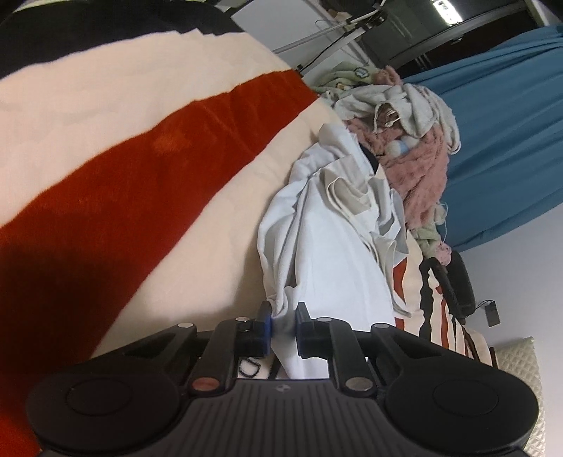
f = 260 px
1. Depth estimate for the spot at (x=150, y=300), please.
148 millimetres
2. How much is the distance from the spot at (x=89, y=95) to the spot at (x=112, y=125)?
40 millimetres
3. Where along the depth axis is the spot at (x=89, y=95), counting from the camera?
147 millimetres
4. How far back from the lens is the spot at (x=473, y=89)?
1060 millimetres
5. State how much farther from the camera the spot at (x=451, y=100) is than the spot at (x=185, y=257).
987 millimetres
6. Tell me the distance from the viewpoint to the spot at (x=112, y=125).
163 millimetres
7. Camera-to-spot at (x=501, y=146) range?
1235 millimetres
